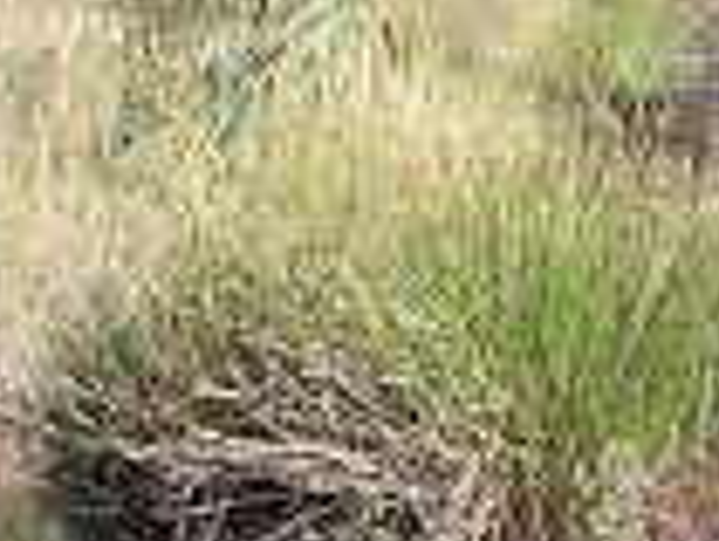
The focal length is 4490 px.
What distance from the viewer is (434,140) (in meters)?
10.1

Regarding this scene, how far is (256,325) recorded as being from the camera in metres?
9.39

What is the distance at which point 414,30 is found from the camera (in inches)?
735

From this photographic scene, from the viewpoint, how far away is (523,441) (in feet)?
30.4

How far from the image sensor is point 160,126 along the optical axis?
1277 cm

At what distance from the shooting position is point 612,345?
30.1ft
